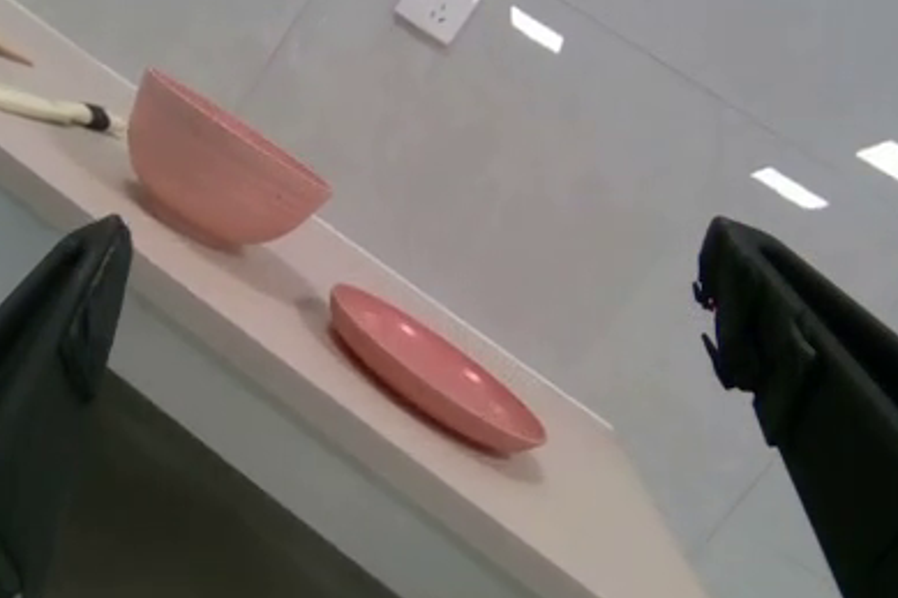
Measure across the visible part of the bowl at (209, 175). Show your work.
Actual size ≈ 12.3 cm
Edges: (129, 118), (289, 231)
Size in the image = √((289 - 129)² + (231 - 118)²) = 196 px
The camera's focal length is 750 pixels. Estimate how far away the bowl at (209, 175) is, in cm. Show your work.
Depth = focal length · actual size / size in the image = 750 · 12.3 / 196 = 47.1 cm
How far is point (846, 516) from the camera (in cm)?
8.5
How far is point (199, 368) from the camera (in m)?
0.376
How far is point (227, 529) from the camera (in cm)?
37.6
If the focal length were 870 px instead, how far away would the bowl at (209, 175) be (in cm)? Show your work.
Depth = focal length · actual size / size in the image = 870 · 12.3 / 196 = 54.6 cm
